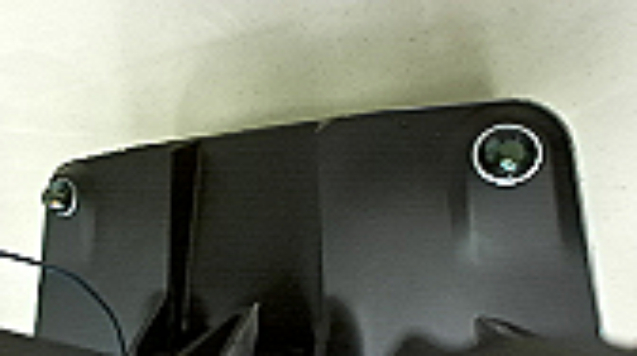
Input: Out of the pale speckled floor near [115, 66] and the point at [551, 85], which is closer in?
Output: point at [551, 85]
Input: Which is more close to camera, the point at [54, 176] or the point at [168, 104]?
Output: point at [54, 176]
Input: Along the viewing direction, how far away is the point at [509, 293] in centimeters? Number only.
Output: 29.6
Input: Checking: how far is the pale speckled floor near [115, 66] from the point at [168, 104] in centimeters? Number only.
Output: 18.3
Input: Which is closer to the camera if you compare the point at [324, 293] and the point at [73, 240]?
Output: point at [324, 293]
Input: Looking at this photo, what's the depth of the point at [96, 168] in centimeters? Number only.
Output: 46.6
